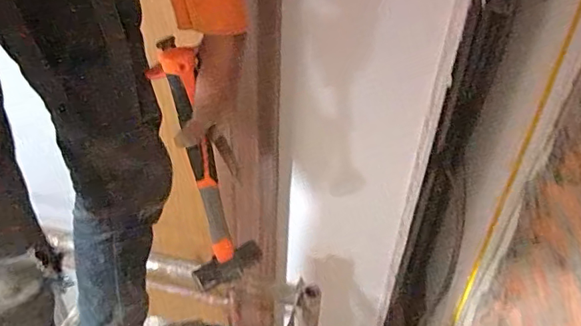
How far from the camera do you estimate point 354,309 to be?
134.1 cm

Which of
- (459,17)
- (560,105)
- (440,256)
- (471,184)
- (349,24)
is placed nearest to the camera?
(560,105)

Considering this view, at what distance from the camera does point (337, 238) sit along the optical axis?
119.7 centimetres

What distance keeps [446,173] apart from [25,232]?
1.070 metres

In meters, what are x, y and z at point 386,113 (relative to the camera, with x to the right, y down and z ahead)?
(0.195, -0.100, 0.977)

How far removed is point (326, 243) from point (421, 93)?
47.0 centimetres

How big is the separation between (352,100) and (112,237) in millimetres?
533

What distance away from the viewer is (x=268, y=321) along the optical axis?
1.464 metres

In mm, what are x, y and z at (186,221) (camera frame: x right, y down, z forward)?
(-281, 160, 1308)

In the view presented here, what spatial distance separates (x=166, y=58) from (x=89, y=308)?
1.522 ft

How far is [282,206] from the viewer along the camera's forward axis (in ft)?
3.992

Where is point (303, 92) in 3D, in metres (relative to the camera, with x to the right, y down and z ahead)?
(0.027, -0.146, 0.991)

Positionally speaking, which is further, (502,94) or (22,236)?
(502,94)

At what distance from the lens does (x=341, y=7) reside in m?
0.894

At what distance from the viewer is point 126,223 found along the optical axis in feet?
2.283

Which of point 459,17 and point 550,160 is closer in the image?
point 550,160

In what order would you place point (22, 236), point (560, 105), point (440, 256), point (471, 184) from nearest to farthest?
1. point (22, 236)
2. point (560, 105)
3. point (471, 184)
4. point (440, 256)

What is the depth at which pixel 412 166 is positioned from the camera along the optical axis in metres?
1.021

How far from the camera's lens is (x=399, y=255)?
1.177 meters

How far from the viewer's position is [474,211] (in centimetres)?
110.8

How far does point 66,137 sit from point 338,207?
26.84 inches

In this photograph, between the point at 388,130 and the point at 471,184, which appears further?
the point at 471,184

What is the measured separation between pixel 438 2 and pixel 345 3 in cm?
16.6
